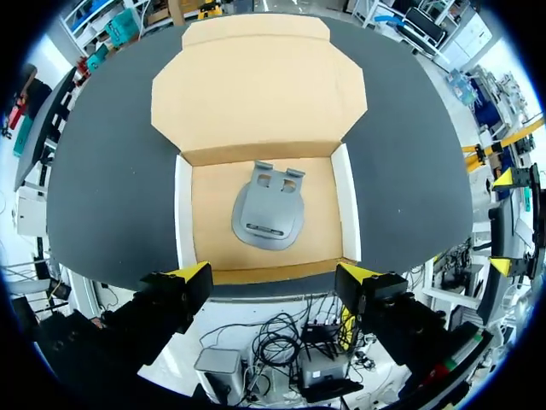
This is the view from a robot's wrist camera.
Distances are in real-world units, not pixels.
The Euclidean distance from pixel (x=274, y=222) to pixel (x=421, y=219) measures 253 mm.
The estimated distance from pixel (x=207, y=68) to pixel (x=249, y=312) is 968 mm.
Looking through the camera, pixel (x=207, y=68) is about 157 mm away.
